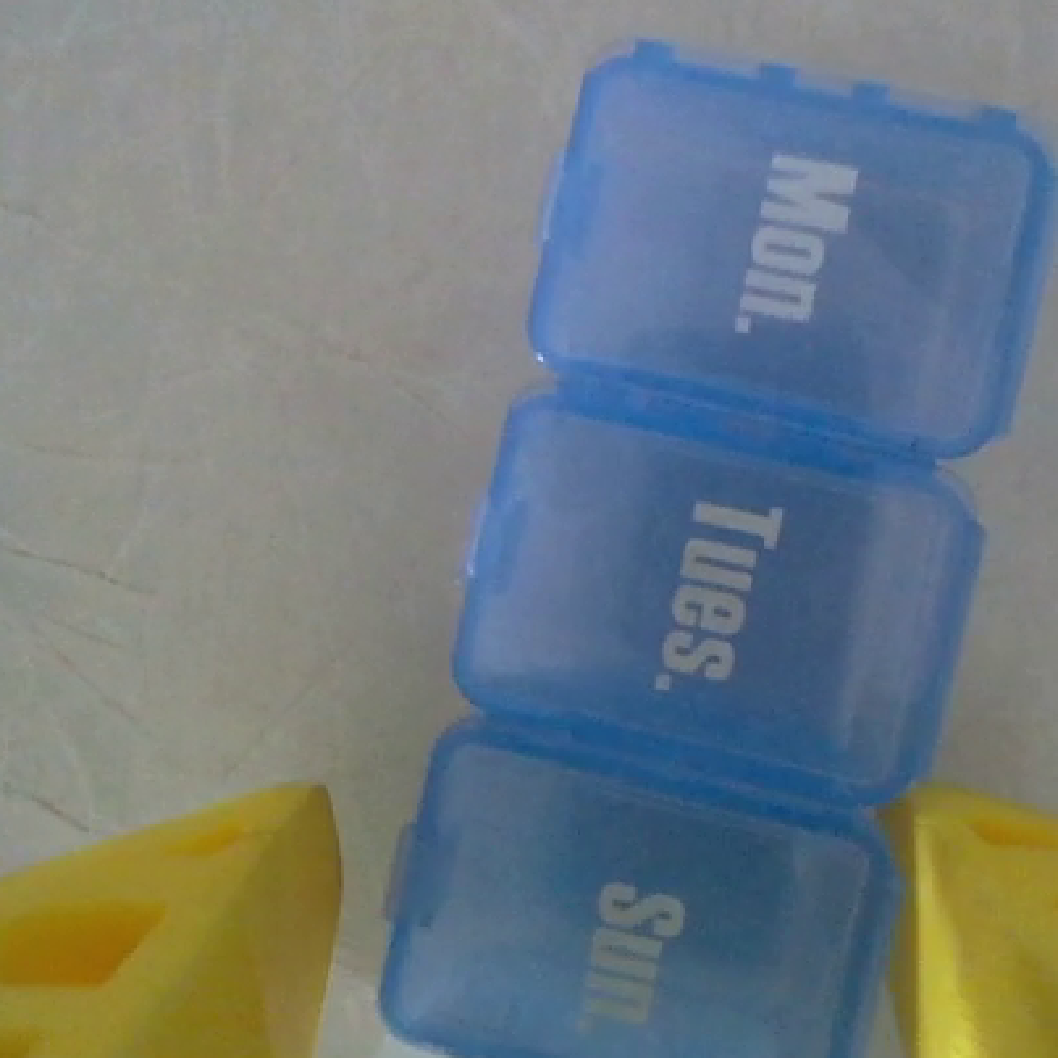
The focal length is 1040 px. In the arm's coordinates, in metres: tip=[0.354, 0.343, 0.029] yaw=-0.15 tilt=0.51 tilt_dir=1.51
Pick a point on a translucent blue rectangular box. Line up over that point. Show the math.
Translucent blue rectangular box: at (736, 584)
Spot straight below the gripper: (600, 839)
Offset right in the image: about 0.012 m
Offset up in the image: about 0.023 m
Image right, in the arm's axes = (cos(yaw), sin(yaw)) = (cos(-0.15), sin(-0.15)) = (0.989, -0.149)
Image up, in the arm's axes = (-sin(yaw), cos(yaw)) = (0.149, 0.989)
Move = offset right * image right + offset up * image up = 0.012 * (0.989, -0.149) + 0.023 * (0.149, 0.989) = (0.015, 0.021) m
Goal = tip + move = (0.354, 0.343) + (0.015, 0.021) = (0.369, 0.364) m
Distance to move = sqrt(0.015^2 + 0.021^2) = 0.026 m
Already lined up (within 0.02 m)? 0.026 >= 0.02, so no
